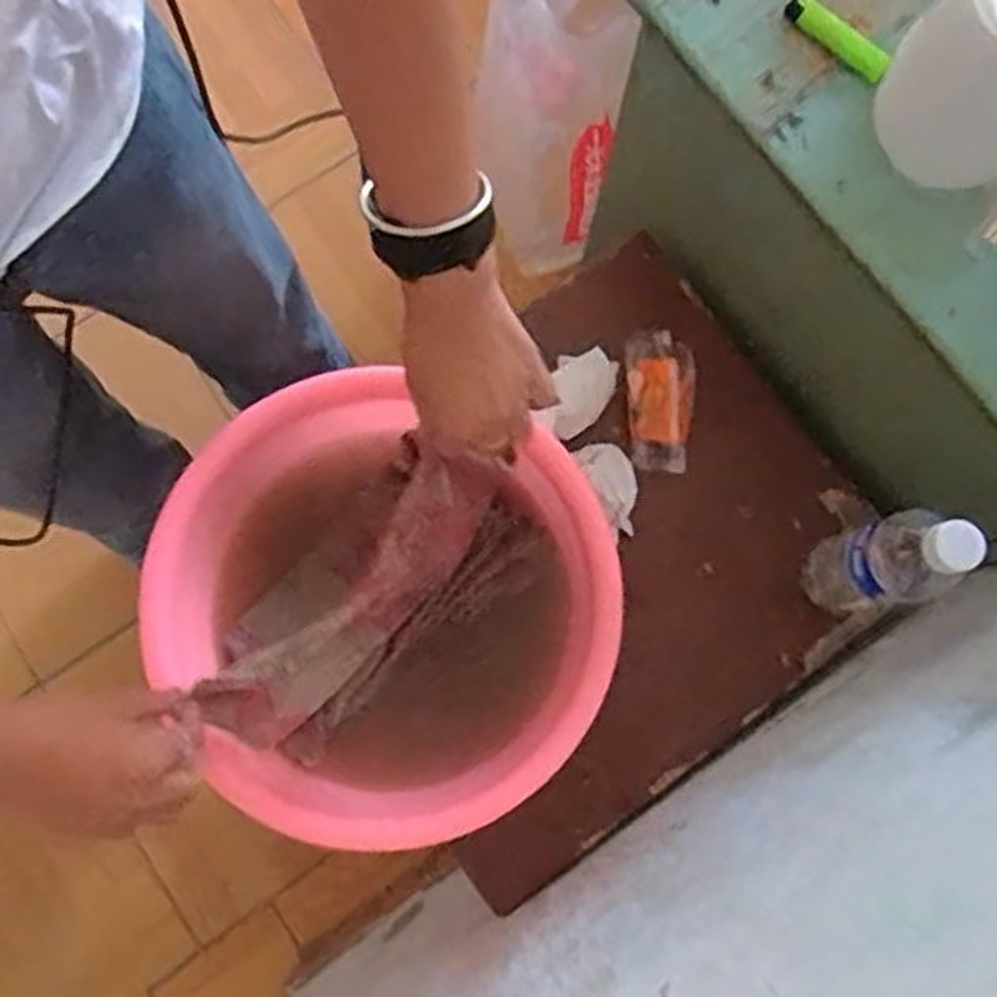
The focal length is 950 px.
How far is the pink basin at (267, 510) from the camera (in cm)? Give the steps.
Edge pixels: (379, 364), (379, 850)
Actual span ≈ 35.3 cm
Apparent span = 850 - 364 = 486 px
Depth = focal length * actual span / apparent span = 950 * 35.3 / 486 = 69.0 cm
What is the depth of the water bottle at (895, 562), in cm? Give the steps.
Edge pixels: (802, 578), (987, 542)
Actual span ≈ 13.6 cm
Apparent span = sqrt((987 - 802)^2 + (578 - 542)^2) = 188 px
Depth = focal length * actual span / apparent span = 950 * 13.6 / 188 = 68.7 cm
